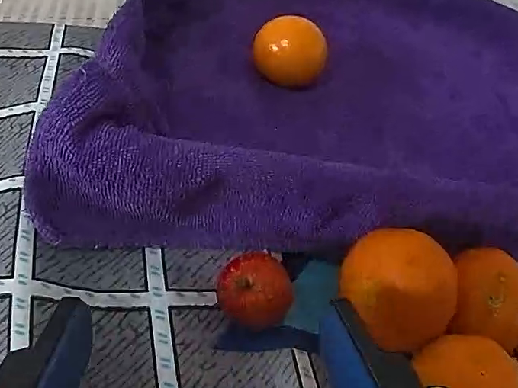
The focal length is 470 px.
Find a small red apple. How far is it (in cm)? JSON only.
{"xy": [252, 285], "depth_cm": 13.1}
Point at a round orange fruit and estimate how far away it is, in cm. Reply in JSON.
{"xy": [397, 275], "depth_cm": 12.6}
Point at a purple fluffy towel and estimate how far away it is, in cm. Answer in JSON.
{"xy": [159, 144], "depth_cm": 13.1}
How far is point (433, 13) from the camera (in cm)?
29.2
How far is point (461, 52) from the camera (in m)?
0.28
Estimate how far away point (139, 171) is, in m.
0.13
